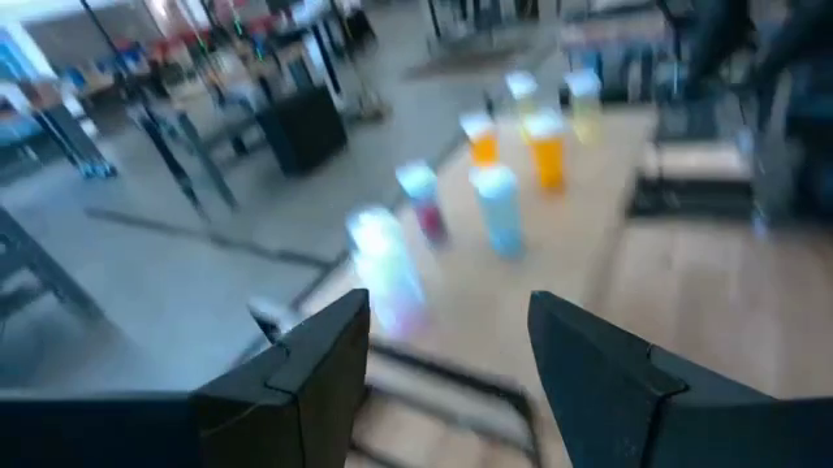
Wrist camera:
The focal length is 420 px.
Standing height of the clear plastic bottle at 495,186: 6.1cm
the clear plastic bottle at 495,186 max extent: 6.8cm
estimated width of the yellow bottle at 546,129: 2.8cm
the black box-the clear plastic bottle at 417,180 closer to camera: the clear plastic bottle
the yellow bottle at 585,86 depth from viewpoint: 40.8cm
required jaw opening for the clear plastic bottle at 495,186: 2.5cm
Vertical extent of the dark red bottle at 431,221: 4.0cm
